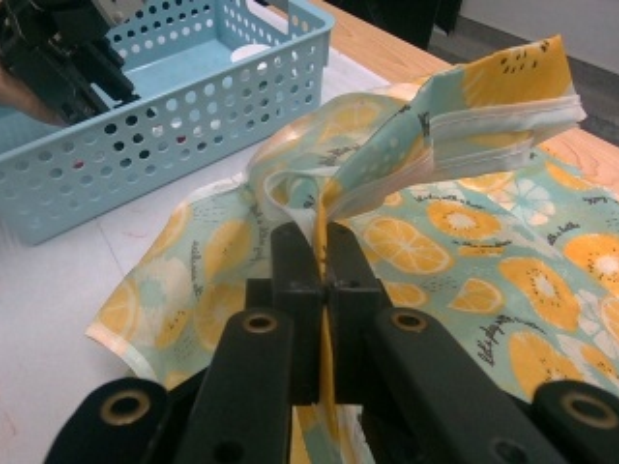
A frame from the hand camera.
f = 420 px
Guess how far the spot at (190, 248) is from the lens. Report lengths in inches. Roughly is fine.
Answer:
Approximately 8 inches.
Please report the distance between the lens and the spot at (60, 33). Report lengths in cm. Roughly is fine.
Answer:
Approximately 26 centimetres.
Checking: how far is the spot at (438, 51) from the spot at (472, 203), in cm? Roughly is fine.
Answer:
Approximately 158 centimetres.
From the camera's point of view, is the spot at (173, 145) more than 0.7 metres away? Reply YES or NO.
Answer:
NO.
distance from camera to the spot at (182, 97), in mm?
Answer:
Approximately 281 millimetres.
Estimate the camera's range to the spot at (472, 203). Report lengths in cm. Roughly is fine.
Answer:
Approximately 29 centimetres.
